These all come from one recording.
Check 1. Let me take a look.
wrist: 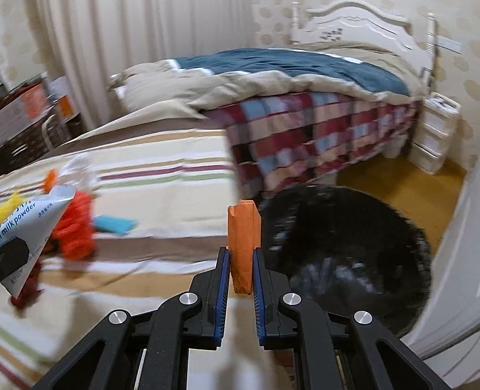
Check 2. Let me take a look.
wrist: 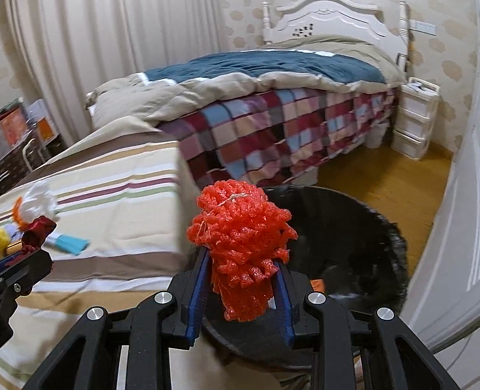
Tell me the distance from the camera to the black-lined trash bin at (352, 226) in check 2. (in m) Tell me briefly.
About 0.325 meters from the camera.
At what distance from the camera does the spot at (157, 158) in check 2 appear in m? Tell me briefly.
Close to 0.339 meters.
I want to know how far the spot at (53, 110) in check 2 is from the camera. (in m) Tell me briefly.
That's 1.361 meters.
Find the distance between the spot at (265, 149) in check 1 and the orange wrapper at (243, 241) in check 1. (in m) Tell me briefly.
Roughly 0.566 meters.
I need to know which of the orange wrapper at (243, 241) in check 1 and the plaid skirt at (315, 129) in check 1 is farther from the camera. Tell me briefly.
The plaid skirt sits farther back.
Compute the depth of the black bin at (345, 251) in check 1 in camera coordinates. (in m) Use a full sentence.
The camera is 0.375 meters from the black bin at (345, 251) in check 1.
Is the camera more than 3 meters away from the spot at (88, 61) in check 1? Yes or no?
no
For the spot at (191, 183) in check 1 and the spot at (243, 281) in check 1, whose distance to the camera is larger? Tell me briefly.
The more distant is the spot at (191, 183) in check 1.
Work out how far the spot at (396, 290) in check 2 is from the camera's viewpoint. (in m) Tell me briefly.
0.202 meters from the camera.
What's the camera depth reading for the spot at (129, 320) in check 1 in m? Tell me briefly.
0.064 meters, roughly.
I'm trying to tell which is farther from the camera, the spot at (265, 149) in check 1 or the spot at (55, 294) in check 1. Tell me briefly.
That's the spot at (265, 149) in check 1.
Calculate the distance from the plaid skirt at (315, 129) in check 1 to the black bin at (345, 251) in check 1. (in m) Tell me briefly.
approx 0.499 meters
